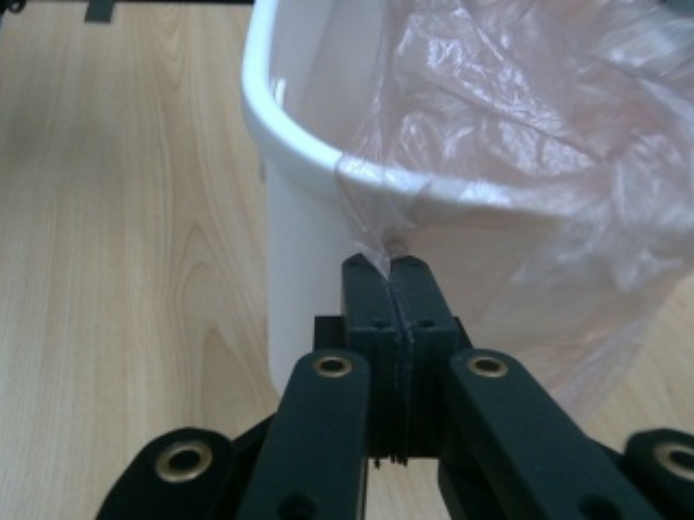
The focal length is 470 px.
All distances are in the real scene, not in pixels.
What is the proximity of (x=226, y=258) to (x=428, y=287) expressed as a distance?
192 millimetres

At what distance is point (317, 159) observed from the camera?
0.092m

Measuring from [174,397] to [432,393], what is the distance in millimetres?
167

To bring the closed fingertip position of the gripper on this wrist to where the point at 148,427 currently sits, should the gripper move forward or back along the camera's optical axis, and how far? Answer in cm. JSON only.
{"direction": "forward", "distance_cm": 8.9}

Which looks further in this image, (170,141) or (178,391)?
(170,141)

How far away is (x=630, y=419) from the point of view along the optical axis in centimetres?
24.1

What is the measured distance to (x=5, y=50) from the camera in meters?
0.352

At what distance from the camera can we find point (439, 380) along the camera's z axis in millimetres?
76

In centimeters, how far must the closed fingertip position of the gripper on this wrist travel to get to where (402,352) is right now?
3.5

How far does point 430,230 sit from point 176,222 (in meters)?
0.208

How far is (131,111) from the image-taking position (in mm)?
330

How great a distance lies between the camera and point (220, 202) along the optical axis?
11.37 inches

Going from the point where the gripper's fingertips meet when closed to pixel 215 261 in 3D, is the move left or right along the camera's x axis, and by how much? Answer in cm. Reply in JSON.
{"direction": "left", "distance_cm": 8.0}

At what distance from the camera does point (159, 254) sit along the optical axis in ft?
0.848

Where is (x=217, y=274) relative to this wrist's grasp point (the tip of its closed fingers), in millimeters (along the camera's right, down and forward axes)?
(-77, 1, 144)

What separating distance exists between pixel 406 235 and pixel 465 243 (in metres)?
0.013

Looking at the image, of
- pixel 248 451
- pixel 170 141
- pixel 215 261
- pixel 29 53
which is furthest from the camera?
pixel 29 53

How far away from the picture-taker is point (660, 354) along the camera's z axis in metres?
0.271

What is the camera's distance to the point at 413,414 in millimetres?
78

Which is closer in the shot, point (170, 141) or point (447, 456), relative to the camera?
point (447, 456)

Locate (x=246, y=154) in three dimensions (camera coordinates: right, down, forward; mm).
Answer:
(-69, -72, 320)

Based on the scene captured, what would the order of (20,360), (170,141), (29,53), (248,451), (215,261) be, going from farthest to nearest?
1. (29,53)
2. (170,141)
3. (215,261)
4. (20,360)
5. (248,451)

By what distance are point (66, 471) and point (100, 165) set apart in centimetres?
18.5

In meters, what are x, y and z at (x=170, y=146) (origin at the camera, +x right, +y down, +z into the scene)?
(-0.118, -0.076, 0.313)

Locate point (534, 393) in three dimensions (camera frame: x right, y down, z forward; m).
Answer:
(0.025, 0.018, 0.064)

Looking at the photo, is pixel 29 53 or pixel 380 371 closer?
pixel 380 371

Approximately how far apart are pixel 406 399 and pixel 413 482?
0.485 ft
